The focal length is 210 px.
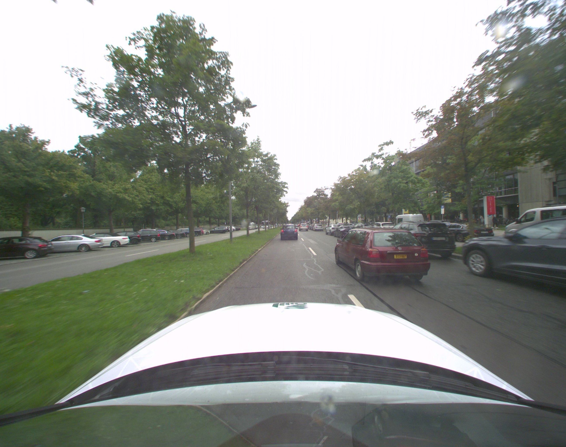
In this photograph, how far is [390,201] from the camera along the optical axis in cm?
1646

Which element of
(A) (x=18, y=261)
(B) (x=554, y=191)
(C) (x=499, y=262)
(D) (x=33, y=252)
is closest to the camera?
(C) (x=499, y=262)

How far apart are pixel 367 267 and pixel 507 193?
41513 millimetres

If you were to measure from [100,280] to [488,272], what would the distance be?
1029 centimetres

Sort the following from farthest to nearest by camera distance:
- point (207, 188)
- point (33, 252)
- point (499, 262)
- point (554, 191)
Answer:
point (554, 191) → point (33, 252) → point (207, 188) → point (499, 262)

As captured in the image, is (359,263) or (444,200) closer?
(359,263)

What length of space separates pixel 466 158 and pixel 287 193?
44.5 ft

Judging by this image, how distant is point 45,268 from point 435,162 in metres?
18.9

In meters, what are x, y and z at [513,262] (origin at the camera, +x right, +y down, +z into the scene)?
(5.38, 0.94, 5.02)

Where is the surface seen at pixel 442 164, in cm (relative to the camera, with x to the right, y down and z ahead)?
(769, -285, 1051)

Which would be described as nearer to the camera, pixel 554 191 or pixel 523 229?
pixel 523 229

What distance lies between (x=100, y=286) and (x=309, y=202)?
5329cm

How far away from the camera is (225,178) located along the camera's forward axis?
10400mm

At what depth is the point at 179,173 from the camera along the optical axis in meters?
8.51

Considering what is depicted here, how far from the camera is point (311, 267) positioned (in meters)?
7.34

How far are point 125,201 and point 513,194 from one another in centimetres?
5127

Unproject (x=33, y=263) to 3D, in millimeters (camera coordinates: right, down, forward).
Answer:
(-13982, 2232, 11673)

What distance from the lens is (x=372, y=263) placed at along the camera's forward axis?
4804 millimetres

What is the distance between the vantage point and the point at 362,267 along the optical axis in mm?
5393

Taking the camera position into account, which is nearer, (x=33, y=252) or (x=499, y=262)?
(x=499, y=262)

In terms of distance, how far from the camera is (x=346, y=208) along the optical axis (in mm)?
28175

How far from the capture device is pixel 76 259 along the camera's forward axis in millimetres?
12167

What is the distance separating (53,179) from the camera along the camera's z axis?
16.2m
